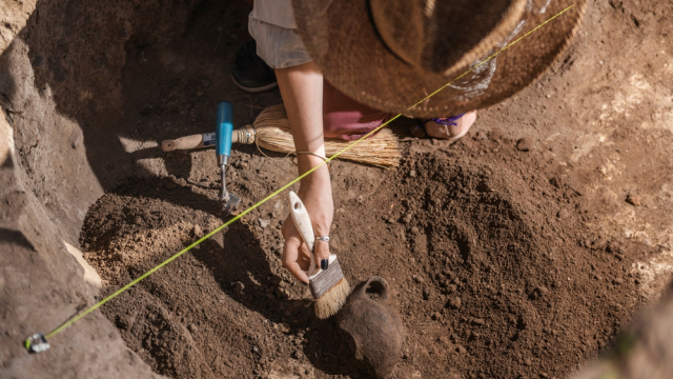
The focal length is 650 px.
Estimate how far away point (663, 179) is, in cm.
113.1
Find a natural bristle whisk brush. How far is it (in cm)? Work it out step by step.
Position in the image: (283, 140)
Endpoints: (161, 142), (399, 148)
Span in the image = sqrt((399 - 161)^2 + (148 - 142)^2) = 238 px
Actual span: about 43.6 cm
Depth = focal length * actual span / span in the image = 650 * 43.6 / 238 = 119.1 cm
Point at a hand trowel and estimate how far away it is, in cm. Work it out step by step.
Position in the image: (225, 153)
Endpoints: (222, 101), (227, 215)
Span in the image = sqrt((227 - 222)^2 + (215 - 101)^2) = 114 px
Actual span: about 19.7 cm
Depth = focal length * actual span / span in the image = 650 * 19.7 / 114 = 112.3 cm
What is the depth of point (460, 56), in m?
0.727
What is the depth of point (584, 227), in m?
1.070
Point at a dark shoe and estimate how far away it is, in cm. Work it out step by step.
Position in the image: (251, 71)
Endpoints: (239, 48), (264, 90)
Span in the image = sqrt((264 - 239)^2 + (90 - 48)^2) = 49 px
Actual span: about 9.2 cm
Depth = focal length * actual span / span in the image = 650 * 9.2 / 49 = 122.0 cm
